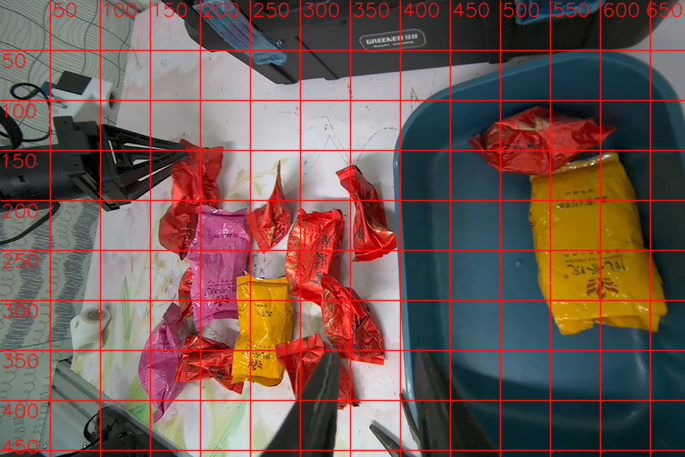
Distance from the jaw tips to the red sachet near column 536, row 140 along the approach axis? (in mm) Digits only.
129
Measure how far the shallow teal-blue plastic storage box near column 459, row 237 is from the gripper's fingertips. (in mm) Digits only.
169
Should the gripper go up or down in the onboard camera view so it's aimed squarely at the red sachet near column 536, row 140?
up
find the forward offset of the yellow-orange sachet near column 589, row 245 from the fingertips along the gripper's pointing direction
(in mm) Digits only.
87
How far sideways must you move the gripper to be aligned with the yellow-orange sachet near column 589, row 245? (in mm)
right 141
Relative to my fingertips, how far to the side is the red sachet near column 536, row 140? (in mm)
right 114
